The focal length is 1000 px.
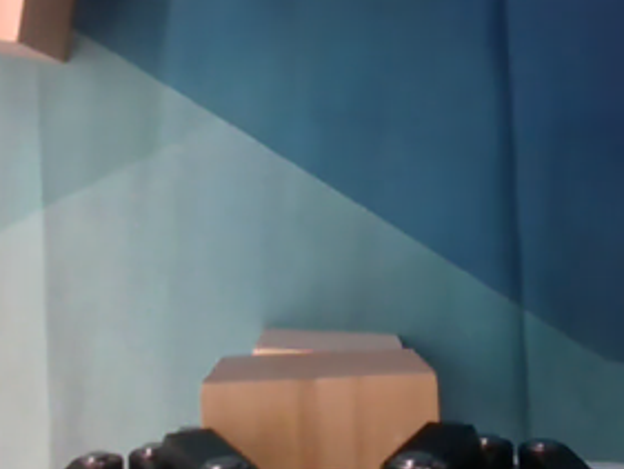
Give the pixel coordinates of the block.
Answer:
[318,416]

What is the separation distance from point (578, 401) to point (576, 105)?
127mm

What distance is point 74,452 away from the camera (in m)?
0.440

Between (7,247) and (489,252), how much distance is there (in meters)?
0.208

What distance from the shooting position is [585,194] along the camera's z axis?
432 millimetres

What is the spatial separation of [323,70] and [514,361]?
5.93 inches

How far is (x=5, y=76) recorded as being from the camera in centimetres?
43.7

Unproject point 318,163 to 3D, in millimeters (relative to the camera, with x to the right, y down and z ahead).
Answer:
(3, -31, 435)

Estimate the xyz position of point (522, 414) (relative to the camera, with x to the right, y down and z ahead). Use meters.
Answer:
(0.091, 0.077, 0.435)

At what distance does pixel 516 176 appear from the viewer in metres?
0.433

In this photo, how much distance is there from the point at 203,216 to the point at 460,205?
11.2 cm

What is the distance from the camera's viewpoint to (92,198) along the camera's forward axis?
0.438 m

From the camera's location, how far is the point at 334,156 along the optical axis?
435mm

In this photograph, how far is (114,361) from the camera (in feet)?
1.441

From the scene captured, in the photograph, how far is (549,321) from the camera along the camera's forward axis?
17.08 inches
